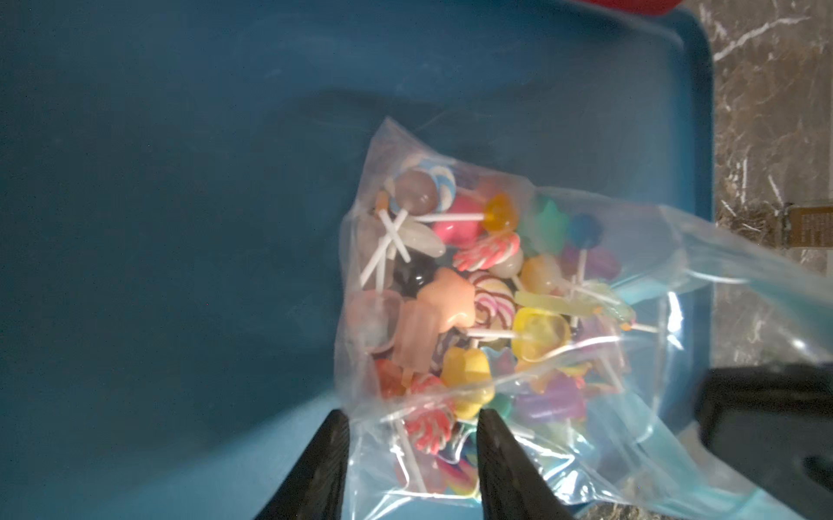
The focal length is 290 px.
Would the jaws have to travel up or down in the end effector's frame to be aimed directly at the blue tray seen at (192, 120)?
up
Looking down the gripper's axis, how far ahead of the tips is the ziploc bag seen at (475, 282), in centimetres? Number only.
3.1
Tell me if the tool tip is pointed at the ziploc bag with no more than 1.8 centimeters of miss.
No.
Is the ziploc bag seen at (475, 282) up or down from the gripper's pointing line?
up
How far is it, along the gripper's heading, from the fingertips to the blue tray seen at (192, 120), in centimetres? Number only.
3.4
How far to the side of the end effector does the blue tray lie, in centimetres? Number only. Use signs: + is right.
-6.6
